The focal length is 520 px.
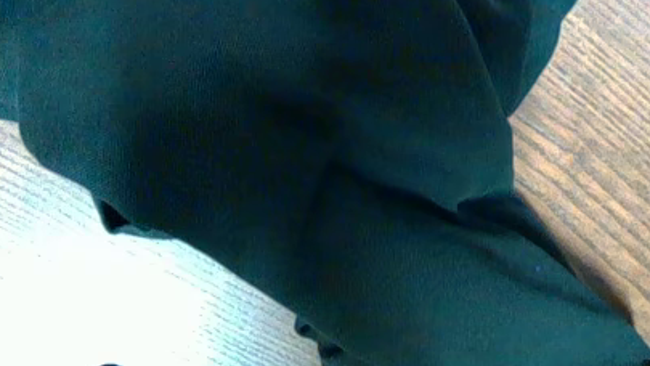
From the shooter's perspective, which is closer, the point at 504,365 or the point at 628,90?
the point at 504,365

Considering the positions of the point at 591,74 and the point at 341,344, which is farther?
the point at 591,74

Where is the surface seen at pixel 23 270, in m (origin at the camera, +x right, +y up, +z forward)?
(-0.133, -0.039, 0.240)

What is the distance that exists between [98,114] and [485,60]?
0.463 feet

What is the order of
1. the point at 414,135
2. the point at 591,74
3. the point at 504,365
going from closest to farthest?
1. the point at 414,135
2. the point at 504,365
3. the point at 591,74

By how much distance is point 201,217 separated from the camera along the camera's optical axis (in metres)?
0.181

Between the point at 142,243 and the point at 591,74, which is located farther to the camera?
the point at 591,74

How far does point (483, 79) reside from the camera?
0.641 feet

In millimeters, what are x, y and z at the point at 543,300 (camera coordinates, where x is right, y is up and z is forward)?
(99, -54, 227)

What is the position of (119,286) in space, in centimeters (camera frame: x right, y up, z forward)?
(-9.4, -4.8, 24.7)

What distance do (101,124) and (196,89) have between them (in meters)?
0.033

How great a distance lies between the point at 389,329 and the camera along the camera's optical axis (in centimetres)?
21.3

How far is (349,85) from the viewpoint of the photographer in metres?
0.186

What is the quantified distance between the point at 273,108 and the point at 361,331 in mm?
96

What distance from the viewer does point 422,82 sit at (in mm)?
190

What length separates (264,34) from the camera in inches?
7.04

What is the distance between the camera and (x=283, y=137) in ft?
0.607

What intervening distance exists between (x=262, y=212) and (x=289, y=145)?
1.01 inches

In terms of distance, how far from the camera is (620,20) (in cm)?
30.2

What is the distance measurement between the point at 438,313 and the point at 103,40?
163 millimetres

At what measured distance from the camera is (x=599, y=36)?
0.299 metres

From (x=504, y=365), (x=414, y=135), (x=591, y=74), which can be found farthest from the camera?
(x=591, y=74)
